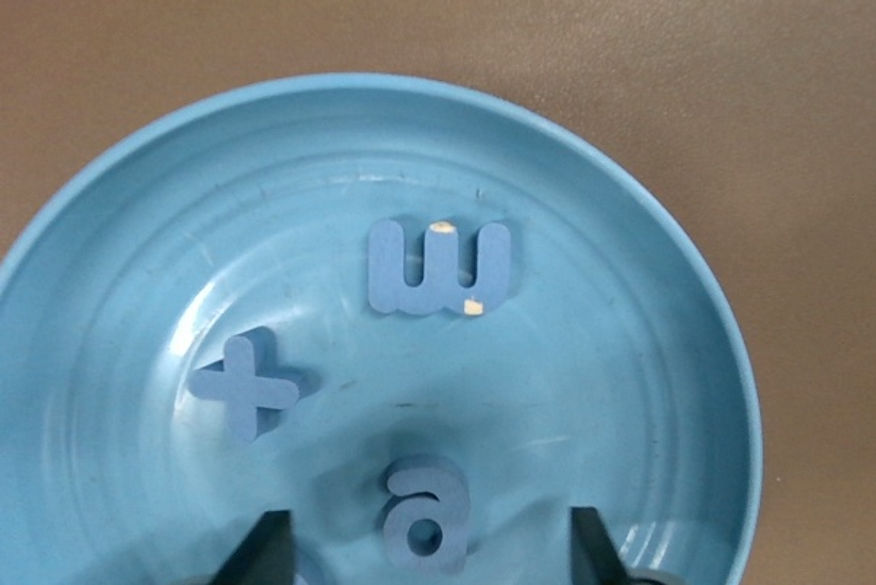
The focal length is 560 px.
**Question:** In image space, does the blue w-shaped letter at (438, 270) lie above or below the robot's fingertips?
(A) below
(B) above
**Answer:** (B) above

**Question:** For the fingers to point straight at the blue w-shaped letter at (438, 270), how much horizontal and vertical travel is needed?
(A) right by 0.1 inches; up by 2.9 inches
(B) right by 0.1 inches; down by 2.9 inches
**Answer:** (A) right by 0.1 inches; up by 2.9 inches

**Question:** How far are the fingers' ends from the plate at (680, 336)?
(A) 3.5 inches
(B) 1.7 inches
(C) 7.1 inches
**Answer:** (A) 3.5 inches

